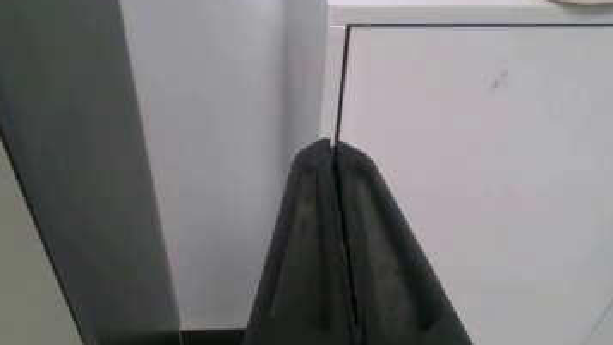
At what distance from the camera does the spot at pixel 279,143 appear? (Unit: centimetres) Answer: 47.6 cm
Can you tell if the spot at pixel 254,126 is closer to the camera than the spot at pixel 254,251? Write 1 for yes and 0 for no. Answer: 1
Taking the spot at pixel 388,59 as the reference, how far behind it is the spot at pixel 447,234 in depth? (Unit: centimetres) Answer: 7.0 cm
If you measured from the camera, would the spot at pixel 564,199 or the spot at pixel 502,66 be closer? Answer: the spot at pixel 502,66
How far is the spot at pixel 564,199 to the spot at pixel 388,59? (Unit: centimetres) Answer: 12.3 cm
